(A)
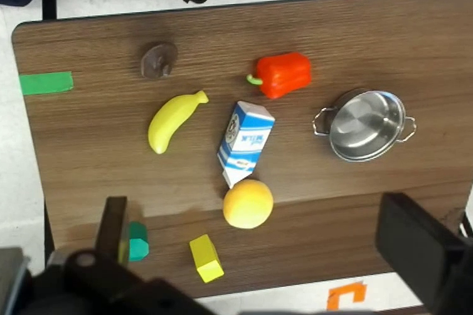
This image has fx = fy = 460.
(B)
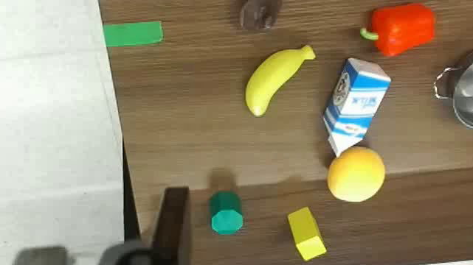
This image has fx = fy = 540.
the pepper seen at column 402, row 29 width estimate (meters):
0.050
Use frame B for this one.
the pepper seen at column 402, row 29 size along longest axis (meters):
0.075
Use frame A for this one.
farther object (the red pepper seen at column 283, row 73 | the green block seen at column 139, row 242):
green block
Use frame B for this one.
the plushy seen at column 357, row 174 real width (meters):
0.071
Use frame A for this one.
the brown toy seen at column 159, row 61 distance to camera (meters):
0.542
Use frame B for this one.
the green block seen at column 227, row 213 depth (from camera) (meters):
0.672
